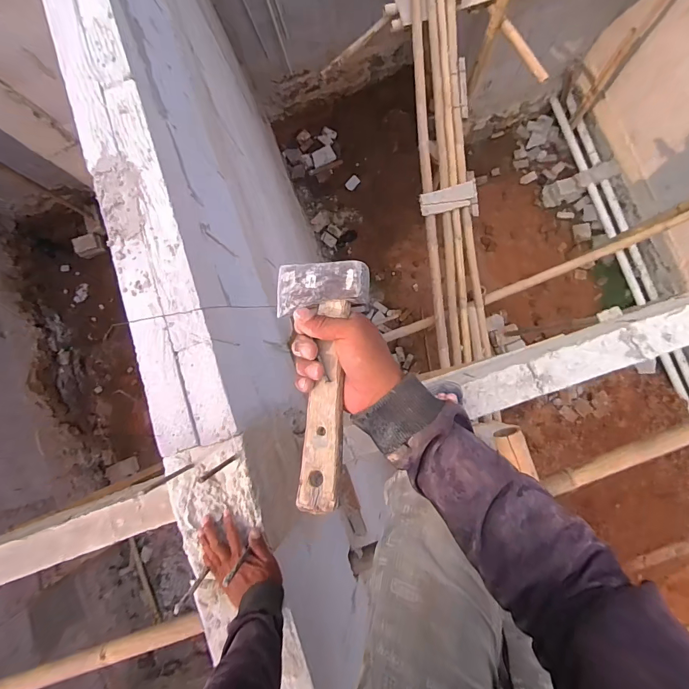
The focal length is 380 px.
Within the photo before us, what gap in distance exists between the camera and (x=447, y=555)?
429 mm

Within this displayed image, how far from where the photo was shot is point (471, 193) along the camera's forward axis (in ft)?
7.952

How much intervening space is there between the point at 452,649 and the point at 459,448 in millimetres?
231

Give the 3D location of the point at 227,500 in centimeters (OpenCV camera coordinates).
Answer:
(-20.5, 27.4, 67.2)

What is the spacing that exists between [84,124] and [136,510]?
972mm

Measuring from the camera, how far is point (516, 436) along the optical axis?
41.50 inches

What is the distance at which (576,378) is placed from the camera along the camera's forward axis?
935 mm

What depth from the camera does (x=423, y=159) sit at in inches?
97.64

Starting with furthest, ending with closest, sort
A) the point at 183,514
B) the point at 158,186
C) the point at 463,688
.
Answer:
1. the point at 158,186
2. the point at 183,514
3. the point at 463,688

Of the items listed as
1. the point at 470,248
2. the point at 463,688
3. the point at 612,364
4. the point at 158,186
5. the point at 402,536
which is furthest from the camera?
the point at 470,248

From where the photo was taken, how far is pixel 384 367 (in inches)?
13.21

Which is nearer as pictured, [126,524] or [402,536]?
[402,536]

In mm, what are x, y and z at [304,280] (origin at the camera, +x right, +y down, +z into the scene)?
(-41, -65, 386)

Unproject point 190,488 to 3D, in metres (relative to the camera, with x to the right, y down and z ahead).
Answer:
(-0.274, 0.256, 0.681)

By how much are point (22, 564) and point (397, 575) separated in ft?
4.258

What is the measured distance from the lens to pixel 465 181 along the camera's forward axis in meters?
2.467

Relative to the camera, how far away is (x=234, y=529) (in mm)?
653

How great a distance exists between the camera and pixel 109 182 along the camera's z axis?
78.6 cm

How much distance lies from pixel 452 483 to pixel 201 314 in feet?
1.856

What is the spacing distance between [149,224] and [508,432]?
1022mm

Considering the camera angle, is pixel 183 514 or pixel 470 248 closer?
pixel 183 514

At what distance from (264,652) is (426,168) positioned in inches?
102.85

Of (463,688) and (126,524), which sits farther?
(126,524)
